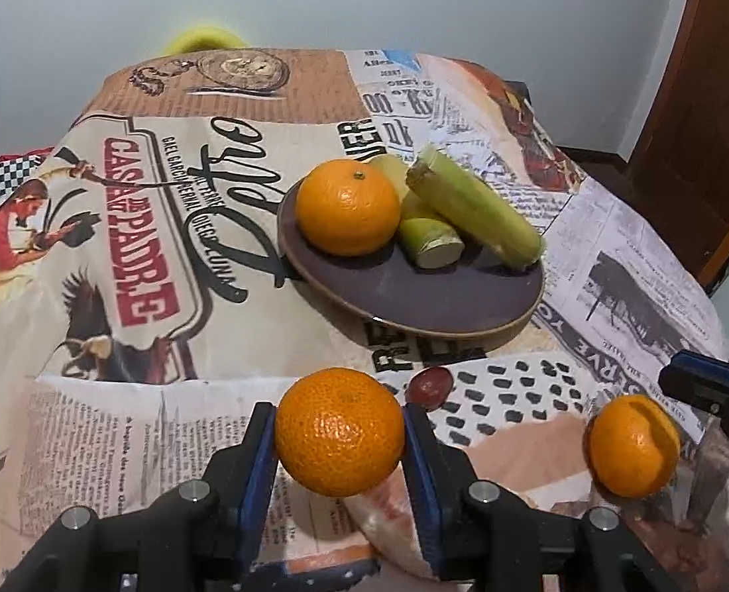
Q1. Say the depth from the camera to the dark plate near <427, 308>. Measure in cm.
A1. 25 centimetres, roughly.

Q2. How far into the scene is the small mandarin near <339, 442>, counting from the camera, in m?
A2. Its depth is about 0.10 metres.

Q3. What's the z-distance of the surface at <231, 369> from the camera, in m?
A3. The surface at <231, 369> sits about 0.20 metres away.

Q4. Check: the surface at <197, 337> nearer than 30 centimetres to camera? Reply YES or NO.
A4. YES.

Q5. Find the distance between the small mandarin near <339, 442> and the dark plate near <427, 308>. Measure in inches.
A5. Close to 6 inches.

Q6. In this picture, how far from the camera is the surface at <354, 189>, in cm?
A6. The depth is 24 centimetres.

